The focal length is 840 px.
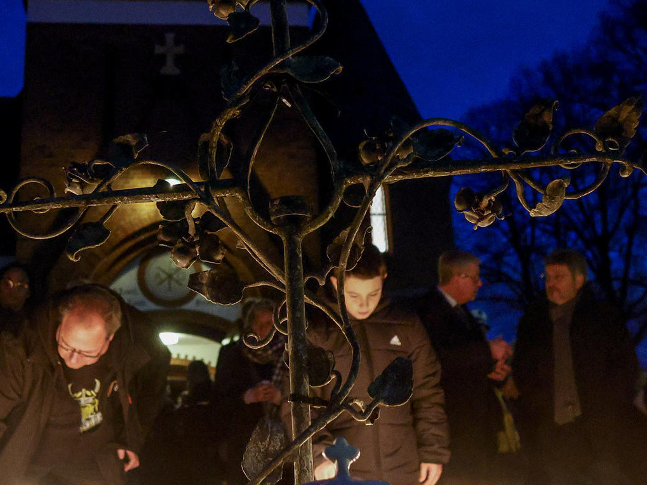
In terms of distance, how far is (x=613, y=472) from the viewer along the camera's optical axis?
5257mm

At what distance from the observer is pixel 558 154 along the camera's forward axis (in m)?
1.36

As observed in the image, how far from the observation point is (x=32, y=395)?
4.33 metres

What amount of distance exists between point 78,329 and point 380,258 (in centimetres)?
160

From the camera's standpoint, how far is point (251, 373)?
554cm

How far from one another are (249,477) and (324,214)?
0.46 meters

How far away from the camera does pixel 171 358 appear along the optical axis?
530 inches

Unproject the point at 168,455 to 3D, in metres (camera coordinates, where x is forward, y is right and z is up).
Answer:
(6.57, -1.25, -1.72)

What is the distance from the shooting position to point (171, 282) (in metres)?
12.4

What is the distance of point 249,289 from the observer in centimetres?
174

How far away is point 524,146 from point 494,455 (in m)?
4.65

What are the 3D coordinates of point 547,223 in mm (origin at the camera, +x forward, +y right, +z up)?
(22987, 6074, 478)

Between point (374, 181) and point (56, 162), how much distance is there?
12.0 m

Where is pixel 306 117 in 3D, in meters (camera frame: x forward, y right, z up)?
(1.44, -0.03, 0.21)

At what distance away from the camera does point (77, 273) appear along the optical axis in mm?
11637

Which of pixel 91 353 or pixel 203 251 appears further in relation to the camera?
pixel 91 353

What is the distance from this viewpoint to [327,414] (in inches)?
49.6

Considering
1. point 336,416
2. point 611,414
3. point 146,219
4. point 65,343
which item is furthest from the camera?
point 146,219

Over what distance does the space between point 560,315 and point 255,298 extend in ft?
12.7

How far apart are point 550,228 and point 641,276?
262cm

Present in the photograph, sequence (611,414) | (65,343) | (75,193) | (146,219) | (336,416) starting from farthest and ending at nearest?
(146,219) → (611,414) → (65,343) → (75,193) → (336,416)

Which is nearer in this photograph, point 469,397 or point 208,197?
point 208,197

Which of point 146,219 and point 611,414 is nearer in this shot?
point 611,414
